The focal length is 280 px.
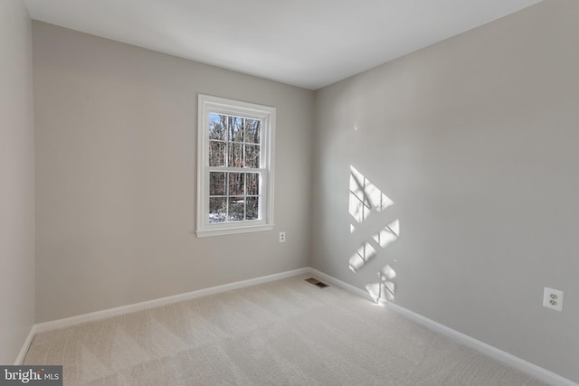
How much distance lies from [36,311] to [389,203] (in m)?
3.19

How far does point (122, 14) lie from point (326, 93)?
228 cm

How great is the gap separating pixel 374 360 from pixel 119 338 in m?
1.93

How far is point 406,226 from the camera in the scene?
2.62m

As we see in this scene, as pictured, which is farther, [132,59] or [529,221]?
[132,59]

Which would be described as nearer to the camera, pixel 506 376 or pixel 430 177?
pixel 506 376

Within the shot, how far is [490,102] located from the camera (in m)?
2.08

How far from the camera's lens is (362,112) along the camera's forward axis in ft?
10.1

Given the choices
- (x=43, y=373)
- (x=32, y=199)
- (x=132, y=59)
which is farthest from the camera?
(x=132, y=59)

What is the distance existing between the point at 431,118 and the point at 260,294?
2449 millimetres

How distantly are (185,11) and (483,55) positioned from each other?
2.25 m

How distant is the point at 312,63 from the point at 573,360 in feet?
10.0

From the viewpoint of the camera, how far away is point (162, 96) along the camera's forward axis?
2.71 metres

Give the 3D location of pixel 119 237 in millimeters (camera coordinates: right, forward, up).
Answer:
(-1555, 2562, -406)

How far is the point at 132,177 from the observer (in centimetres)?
259

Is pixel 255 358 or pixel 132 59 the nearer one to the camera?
pixel 255 358

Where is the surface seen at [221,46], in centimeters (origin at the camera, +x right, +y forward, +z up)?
(-63, 257, 135)

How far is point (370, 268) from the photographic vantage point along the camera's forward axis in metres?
2.99

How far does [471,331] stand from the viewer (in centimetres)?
218

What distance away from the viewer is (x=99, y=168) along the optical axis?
2.45m

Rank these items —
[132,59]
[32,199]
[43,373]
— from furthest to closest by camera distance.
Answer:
[132,59] → [32,199] → [43,373]

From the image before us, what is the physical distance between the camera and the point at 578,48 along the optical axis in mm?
1694

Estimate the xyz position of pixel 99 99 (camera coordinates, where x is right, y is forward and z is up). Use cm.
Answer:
(-165, 243, 81)
